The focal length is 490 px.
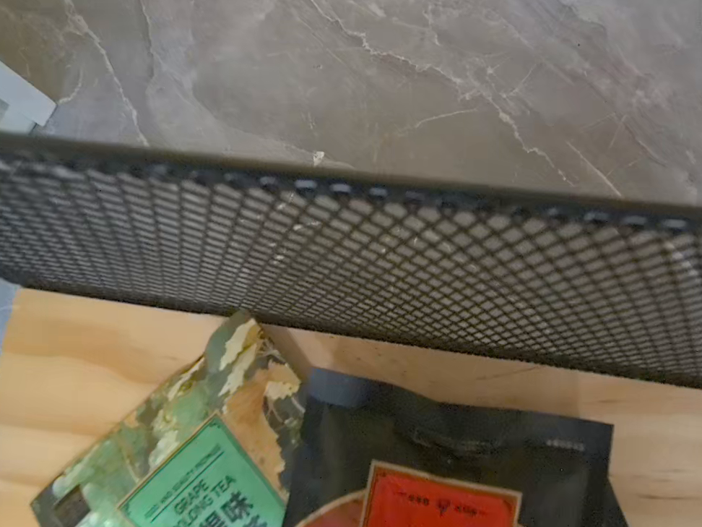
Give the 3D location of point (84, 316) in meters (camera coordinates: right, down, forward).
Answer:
(-0.077, 0.016, 0.153)

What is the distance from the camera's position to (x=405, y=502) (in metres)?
0.12

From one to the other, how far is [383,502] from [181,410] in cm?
6.0

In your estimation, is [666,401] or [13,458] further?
[13,458]

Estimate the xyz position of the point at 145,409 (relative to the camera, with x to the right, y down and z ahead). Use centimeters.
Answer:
(-5.6, 3.9, 14.0)

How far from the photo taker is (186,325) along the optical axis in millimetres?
147

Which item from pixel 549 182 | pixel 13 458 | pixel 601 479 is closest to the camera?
pixel 601 479

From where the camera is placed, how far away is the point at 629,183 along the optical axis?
0.30 metres

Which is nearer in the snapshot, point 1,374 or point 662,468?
point 662,468

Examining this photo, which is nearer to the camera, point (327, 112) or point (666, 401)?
point (666, 401)

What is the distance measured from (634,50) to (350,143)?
0.666 feet

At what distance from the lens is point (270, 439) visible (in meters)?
0.13

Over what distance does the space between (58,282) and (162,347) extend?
3.3 cm

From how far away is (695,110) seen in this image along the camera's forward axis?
307mm

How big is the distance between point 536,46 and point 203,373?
311 millimetres

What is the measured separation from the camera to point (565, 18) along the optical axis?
1.116ft

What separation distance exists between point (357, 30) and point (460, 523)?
1.071 feet

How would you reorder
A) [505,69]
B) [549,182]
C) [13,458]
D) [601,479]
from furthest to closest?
[505,69], [549,182], [13,458], [601,479]

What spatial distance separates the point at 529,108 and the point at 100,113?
29.7 centimetres

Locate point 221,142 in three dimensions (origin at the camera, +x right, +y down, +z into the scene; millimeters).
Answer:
(-85, -75, 357)

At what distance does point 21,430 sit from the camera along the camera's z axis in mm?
148

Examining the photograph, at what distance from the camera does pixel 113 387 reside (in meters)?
0.15

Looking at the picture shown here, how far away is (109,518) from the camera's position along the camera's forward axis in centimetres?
13.3
